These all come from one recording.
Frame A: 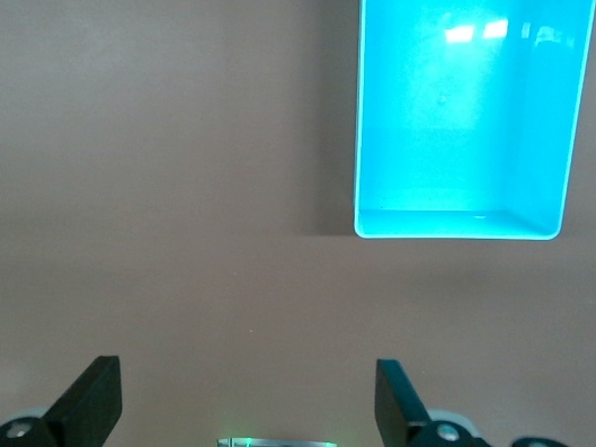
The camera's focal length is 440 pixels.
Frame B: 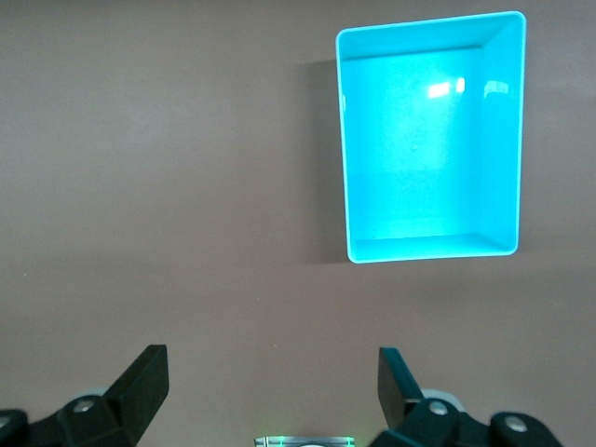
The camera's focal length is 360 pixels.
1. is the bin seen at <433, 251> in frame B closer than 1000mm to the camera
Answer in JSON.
{"estimate": true}
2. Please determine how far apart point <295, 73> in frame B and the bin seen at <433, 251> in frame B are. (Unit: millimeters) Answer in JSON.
{"estimate_mm": 353}
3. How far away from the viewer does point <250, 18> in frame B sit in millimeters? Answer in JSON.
{"estimate_mm": 569}
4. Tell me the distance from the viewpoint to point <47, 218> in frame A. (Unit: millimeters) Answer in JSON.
{"estimate_mm": 628}
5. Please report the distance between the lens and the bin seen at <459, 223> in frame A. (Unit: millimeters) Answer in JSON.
{"estimate_mm": 560}
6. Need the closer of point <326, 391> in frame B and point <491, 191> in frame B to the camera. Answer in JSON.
{"estimate": "point <491, 191> in frame B"}
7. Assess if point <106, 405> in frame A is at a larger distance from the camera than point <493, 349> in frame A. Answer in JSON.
{"estimate": false}
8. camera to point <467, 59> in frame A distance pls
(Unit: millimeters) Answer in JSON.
{"estimate_mm": 565}
